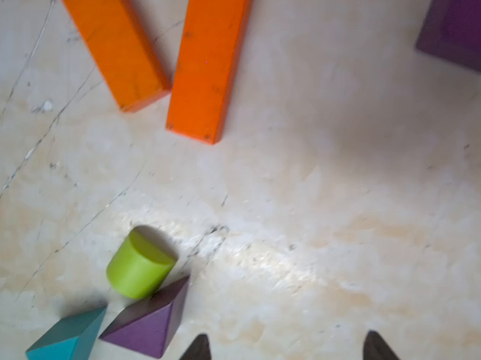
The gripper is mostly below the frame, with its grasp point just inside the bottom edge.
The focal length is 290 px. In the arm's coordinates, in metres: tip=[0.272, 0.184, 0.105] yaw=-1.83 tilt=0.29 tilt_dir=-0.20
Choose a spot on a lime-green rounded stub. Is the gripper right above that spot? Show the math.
Lime-green rounded stub: at (140, 266)
Where the gripper would land: (284, 243)
Gap right in the picture ≈ -0.092 m
Gap up in the picture ≈ -0.010 m
Picture right, in the arm's axes = (cos(yaw), sin(yaw)) = (cos(-1.83), sin(-1.83)) = (-0.256, -0.967)
Picture up, in the arm's axes = (-sin(yaw), cos(yaw)) = (0.967, -0.256)
Move = gap right × picture right + gap up × picture up = -0.092 × (-0.256, -0.967) + (-0.010) × (0.967, -0.256) = (0.014, 0.092) m
Target = tip + move = (0.272, 0.184) + (0.014, 0.092) = (0.286, 0.276) m
Distance to move = √(0.014² + 0.092²) = 0.093 m
Lined up (within 0.02 m)? 0.093 ≥ 0.02, so no
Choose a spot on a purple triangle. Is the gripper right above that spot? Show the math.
Purple triangle: at (463, 36)
Where the gripper would land: (284, 243)
Gap right in the picture ≈ 0.084 m
Gap up in the picture ≈ 0.112 m
Picture right, in the arm's axes = (cos(yaw), sin(yaw)) = (cos(-1.83), sin(-1.83)) = (-0.256, -0.967)
Picture up, in the arm's axes = (-sin(yaw), cos(yaw)) = (0.967, -0.256)
Move = gap right × picture right + gap up × picture up = 0.084 × (-0.256, -0.967) + 0.112 × (0.967, -0.256) = (0.087, -0.110) m
Target = tip + move = (0.272, 0.184) + (0.087, -0.110) = (0.359, 0.074) m
Distance to move = √(0.087² + (-0.110)²) = 0.140 m
Lined up (within 0.02 m)? 0.140 ≥ 0.02, so no
